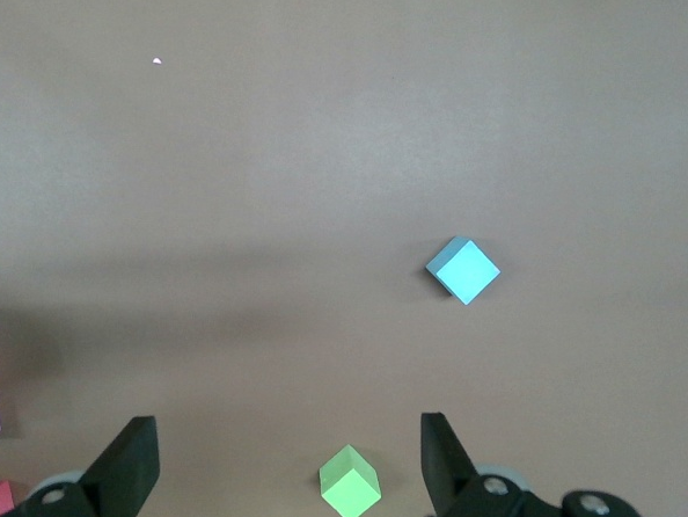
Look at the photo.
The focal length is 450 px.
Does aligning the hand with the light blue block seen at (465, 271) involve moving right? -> Yes.
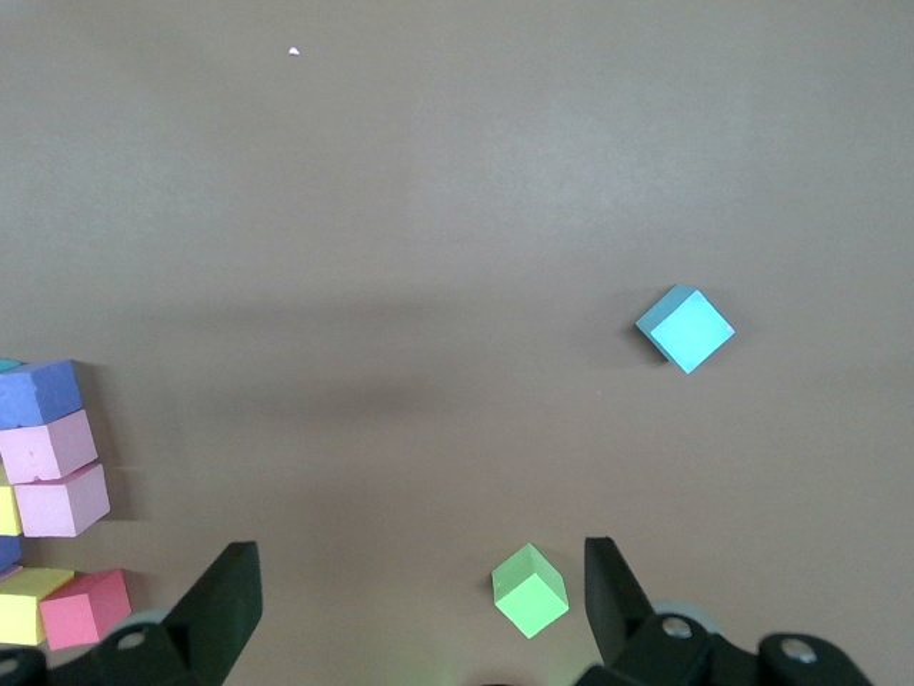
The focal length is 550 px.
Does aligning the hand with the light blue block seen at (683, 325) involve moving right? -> Yes.
